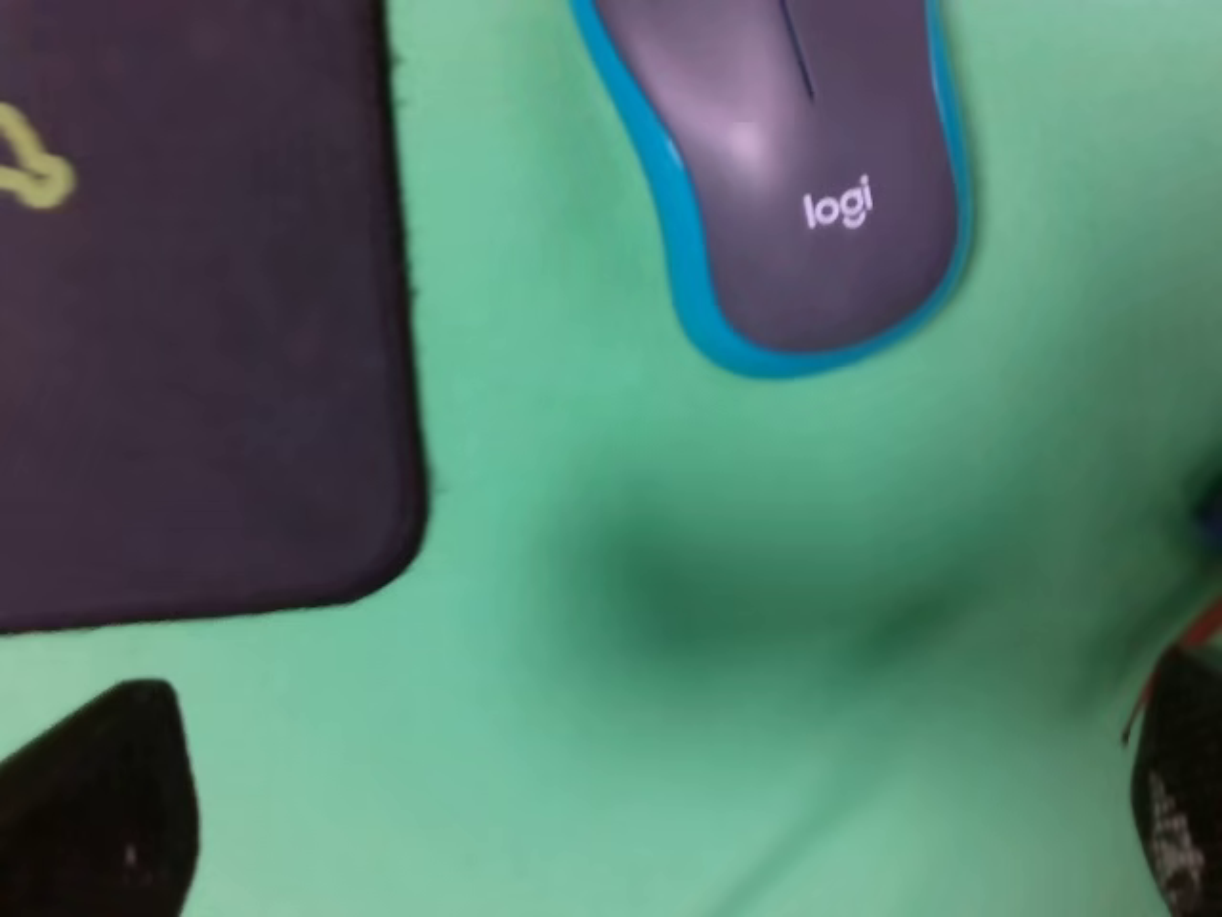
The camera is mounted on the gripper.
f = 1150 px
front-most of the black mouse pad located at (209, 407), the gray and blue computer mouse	The gray and blue computer mouse
